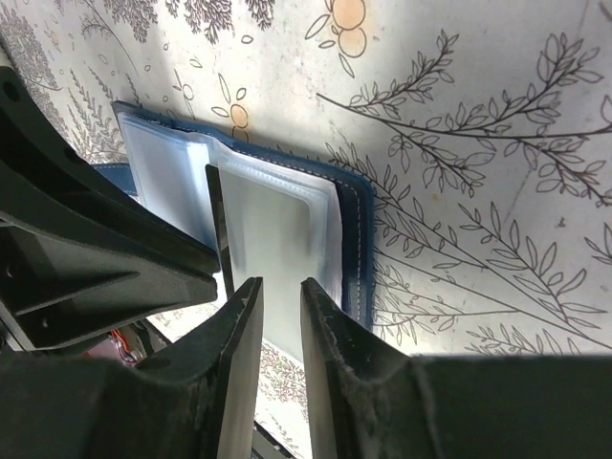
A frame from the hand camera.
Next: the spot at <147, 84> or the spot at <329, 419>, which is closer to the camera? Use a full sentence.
Between the spot at <147, 84> and the spot at <329, 419>, the one that comes first in depth is the spot at <329, 419>.
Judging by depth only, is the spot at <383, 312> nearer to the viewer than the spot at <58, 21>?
yes
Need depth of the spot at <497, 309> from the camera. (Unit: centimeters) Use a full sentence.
In this image, the depth of the spot at <497, 309> is roughly 11.6 cm.
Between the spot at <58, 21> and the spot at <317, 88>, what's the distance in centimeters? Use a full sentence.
The real-world distance between the spot at <58, 21> and the spot at <317, 88> is approximately 18.5 cm.
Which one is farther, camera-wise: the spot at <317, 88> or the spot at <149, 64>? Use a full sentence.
Of the spot at <317, 88> and the spot at <149, 64>, the one sitting further away is the spot at <149, 64>.
